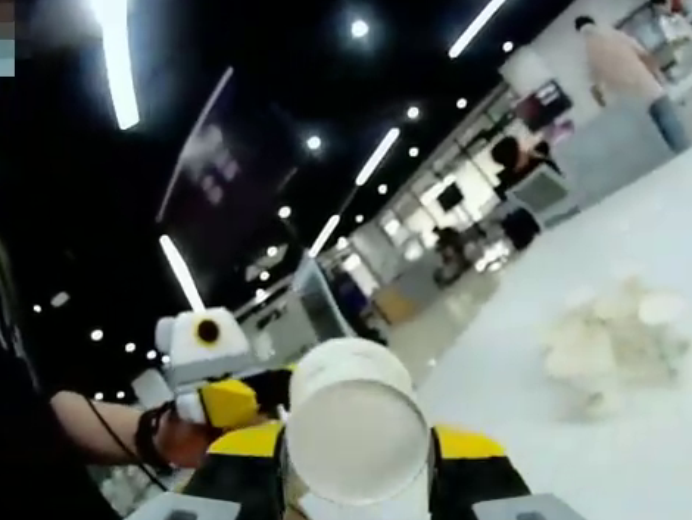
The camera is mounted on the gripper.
Input: Next, the distance between the white cup at pixel (358, 441) and the point at (365, 485).
Output: 1.6 cm
Input: Can you measure the point at (162, 386) to the point at (482, 405)?
Output: 626.2 cm
Input: the depth at the white cup at pixel (358, 441)?
Output: 9.0 cm
Input: camera to the point at (365, 485) distance pls
Output: 8.3 cm
Input: I want to know how far the point at (482, 405) is from the camera.
Output: 41.9 cm
Input: 2.9 cm — is the point at (214, 486) closer than that to the camera? (yes/no)
Output: no
Input: More than 12 cm between the camera and the point at (383, 404)? (yes/no)
Output: no
Input: depth of the point at (162, 386)
Output: 492.8 cm
